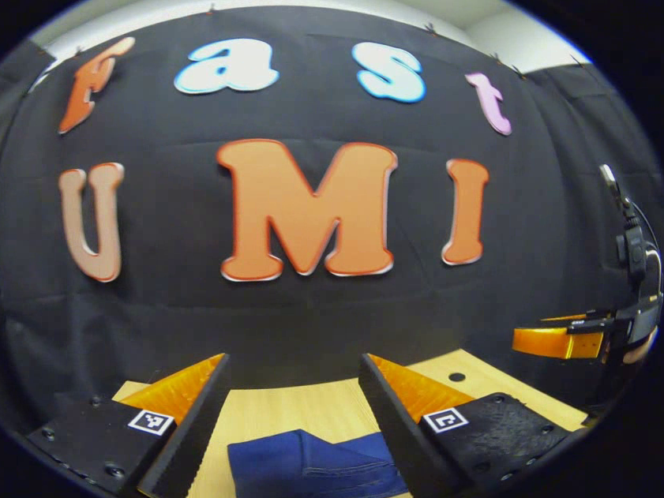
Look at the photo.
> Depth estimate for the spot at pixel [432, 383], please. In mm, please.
Around 97 mm
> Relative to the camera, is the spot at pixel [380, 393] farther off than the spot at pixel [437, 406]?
Yep
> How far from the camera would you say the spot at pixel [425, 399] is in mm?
Around 84 mm
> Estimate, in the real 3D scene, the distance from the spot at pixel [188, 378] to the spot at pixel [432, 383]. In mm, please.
Around 117 mm
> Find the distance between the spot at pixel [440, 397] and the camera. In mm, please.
Around 84 mm
